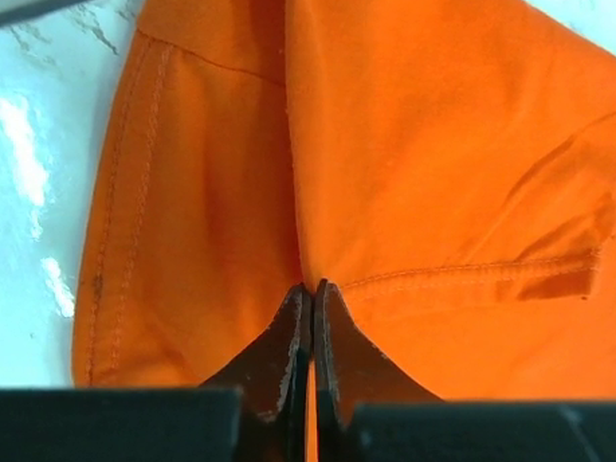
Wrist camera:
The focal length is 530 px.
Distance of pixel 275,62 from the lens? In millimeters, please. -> 151 millimetres
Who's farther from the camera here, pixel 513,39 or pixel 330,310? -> pixel 513,39
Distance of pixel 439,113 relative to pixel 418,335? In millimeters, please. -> 88 millimetres
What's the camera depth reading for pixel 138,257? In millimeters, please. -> 157 millimetres
